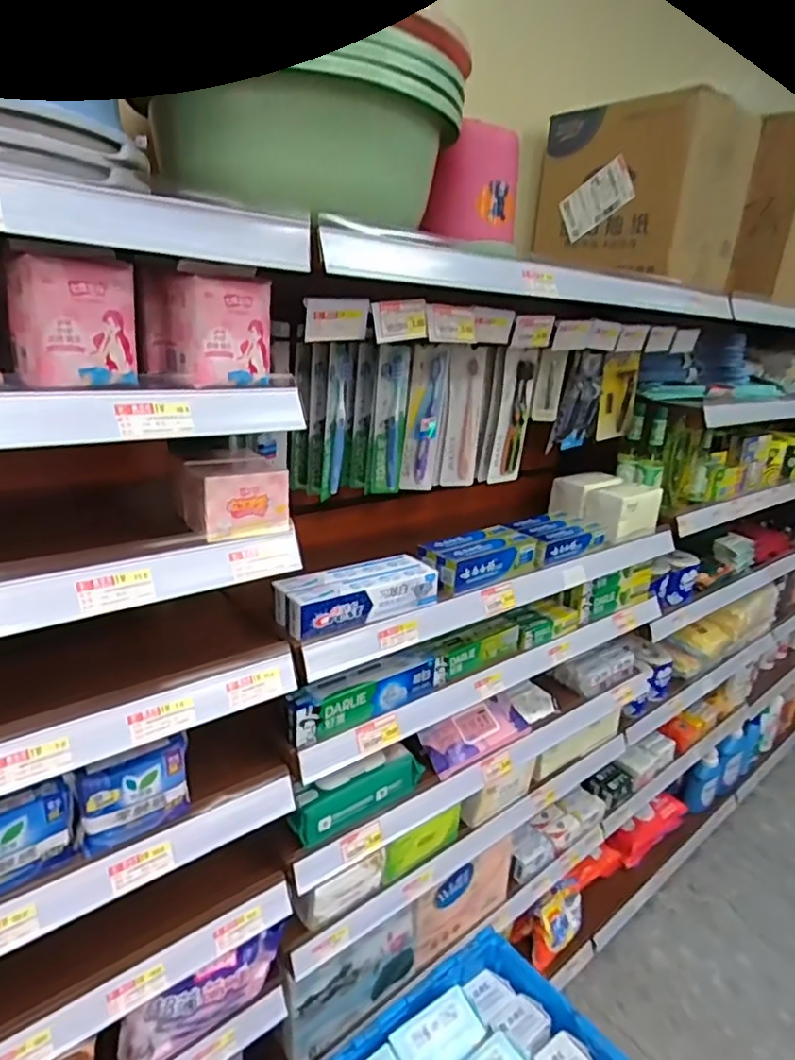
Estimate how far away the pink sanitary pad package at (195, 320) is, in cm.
62.2
